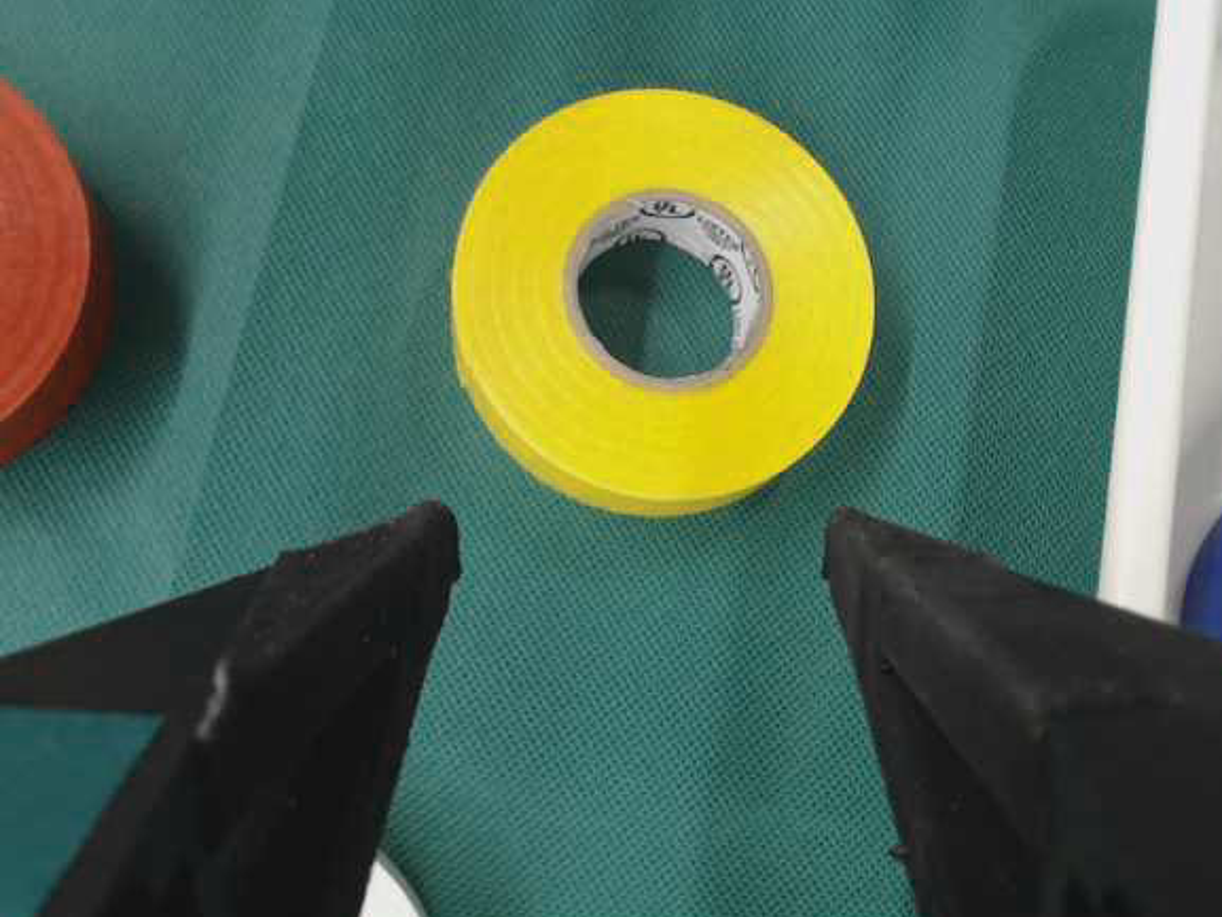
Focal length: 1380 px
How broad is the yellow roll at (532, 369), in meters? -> 0.073
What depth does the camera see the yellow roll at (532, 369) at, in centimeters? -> 22.8
